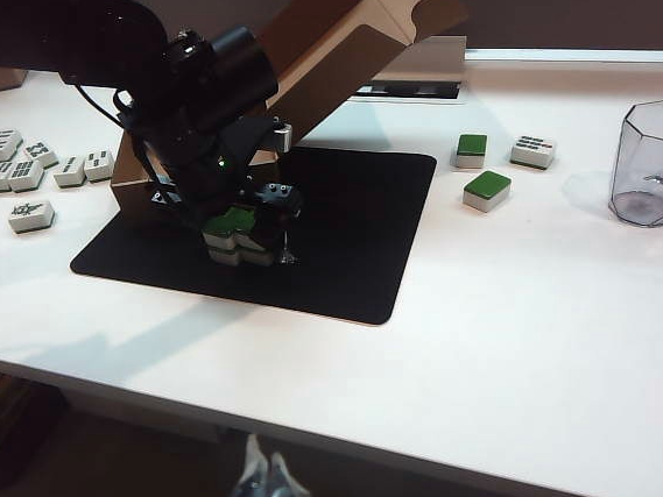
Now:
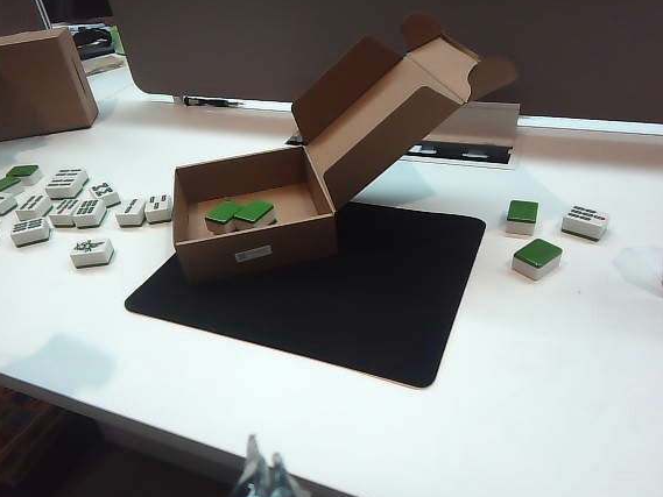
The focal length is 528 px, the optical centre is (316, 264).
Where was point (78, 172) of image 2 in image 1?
[11, 134]
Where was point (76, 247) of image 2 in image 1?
[13, 211]
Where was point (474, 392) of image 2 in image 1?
[430, 325]
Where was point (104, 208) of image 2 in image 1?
[41, 170]
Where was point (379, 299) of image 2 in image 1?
[333, 242]
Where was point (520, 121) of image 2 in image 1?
[467, 55]
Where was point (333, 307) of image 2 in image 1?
[288, 254]
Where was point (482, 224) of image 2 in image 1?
[433, 160]
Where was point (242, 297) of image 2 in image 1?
[194, 250]
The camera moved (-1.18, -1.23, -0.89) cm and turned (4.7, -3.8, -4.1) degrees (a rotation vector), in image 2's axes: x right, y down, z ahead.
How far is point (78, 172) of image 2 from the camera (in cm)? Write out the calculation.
Match in image 1: (11, 134)
Lens distortion: small
With the camera's turn undone = (11, 134) rotated by (-4.7, 3.8, 4.1) degrees = (69, 164)
Parallax in x = 69 − 78 = -9 px, too small to triangulate
Depth ≈ 86.1 cm
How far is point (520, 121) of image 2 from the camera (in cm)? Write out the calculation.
Match in image 1: (467, 55)
Lens distortion: small
With the camera's turn undone = (467, 55) rotated by (-4.7, 3.8, 4.1) degrees = (514, 112)
Parallax in y = 112 − 121 = -9 px, too small to triangulate
Depth ≈ 89.7 cm
